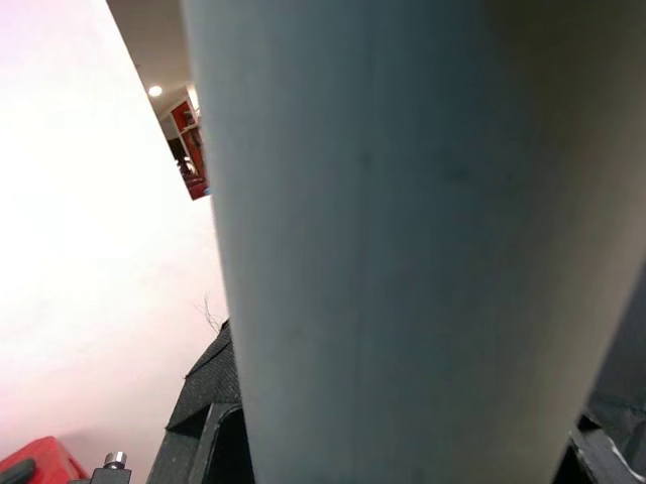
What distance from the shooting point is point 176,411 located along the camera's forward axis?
2.58 inches

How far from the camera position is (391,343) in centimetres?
4.7

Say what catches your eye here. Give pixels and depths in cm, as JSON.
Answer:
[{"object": "leg", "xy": [404, 243], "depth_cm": 4.2}]

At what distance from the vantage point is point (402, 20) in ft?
0.114

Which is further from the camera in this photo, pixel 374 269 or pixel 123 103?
pixel 123 103

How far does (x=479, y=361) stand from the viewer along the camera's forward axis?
0.048m

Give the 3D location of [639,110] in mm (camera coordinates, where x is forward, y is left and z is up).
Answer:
(38, -30, 12)

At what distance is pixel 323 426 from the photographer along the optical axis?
0.056 m

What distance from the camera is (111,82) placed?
0.781m

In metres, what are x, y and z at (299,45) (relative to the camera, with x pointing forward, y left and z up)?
(0.038, 0.002, 0.018)

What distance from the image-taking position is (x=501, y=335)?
0.046m

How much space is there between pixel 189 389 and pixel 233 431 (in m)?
0.011

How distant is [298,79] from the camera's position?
3.9 cm

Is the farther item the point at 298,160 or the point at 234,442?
the point at 234,442

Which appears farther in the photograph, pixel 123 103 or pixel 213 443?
pixel 123 103

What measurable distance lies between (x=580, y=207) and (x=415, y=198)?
0.058 ft

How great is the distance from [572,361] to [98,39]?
3.085 feet
